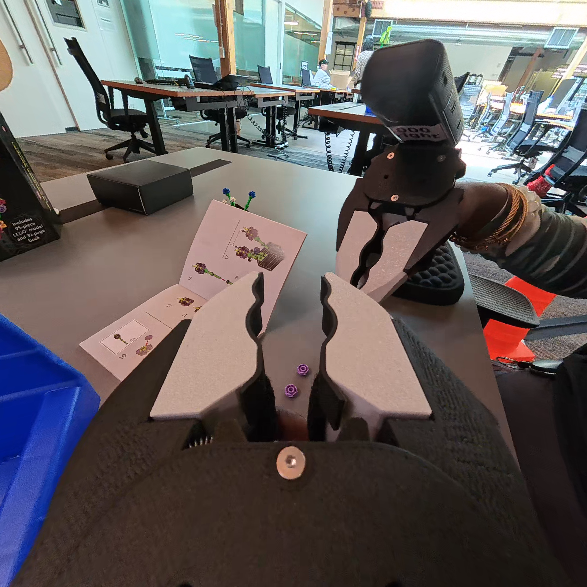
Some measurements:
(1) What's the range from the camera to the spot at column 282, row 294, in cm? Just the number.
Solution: 28.1
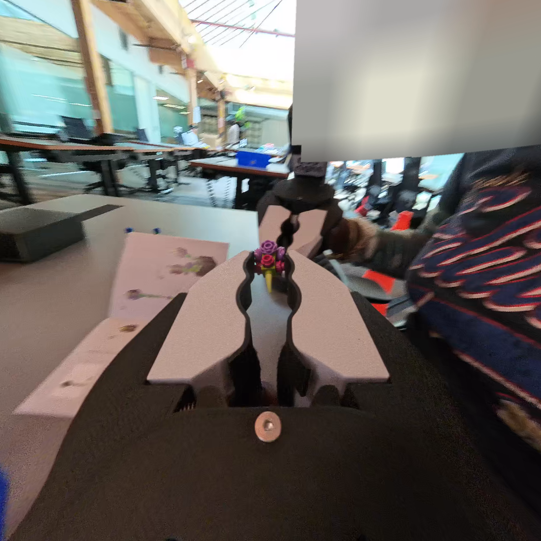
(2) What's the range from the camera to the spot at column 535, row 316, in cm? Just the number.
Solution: 15.9
